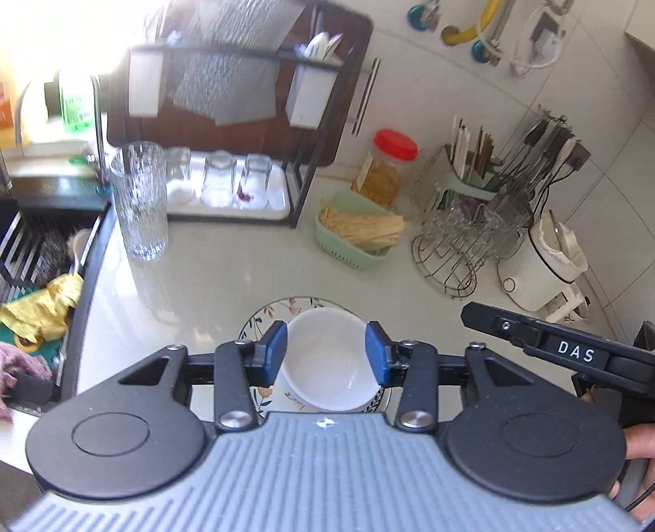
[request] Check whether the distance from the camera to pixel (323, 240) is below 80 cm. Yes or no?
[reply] Yes.
